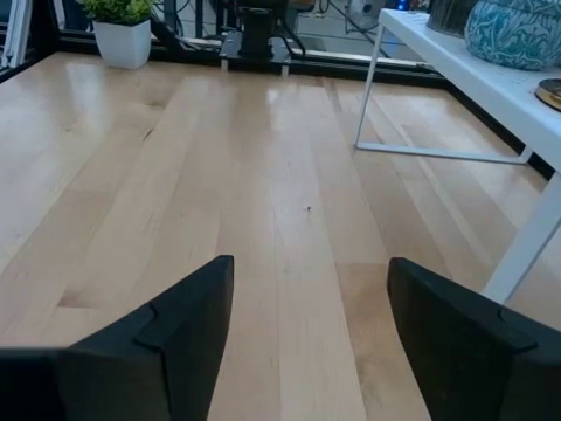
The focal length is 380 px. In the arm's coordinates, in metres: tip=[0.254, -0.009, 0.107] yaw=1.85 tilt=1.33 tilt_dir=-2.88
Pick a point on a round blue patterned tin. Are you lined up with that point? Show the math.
Round blue patterned tin: pixel (521, 33)
Where the gripper would land, going straight down: below the picture
Gap right in the picture ~ 0.122 m
Gap up in the picture ~ 0.154 m
Picture right, in the arm's axes = (cos(yaw), sin(yaw)) = (cos(1.85), sin(1.85)) = (-0.276, 0.961)
Picture up, in the arm's axes = (-sin(yaw), cos(yaw)) = (-0.961, -0.276)
Move = gap right * picture right + gap up * picture up = 0.122 * (-0.276, 0.961) + 0.154 * (-0.961, -0.276) = (-0.182, 0.075) m
Goal = tip + move = (0.254, -0.009) + (-0.182, 0.075) = (0.072, 0.066) m
Distance to move = sqrt((-0.182)**2 + 0.075**2) = 0.197 m
Lined up (within 0.02 m)? 0.197 >= 0.02, so no
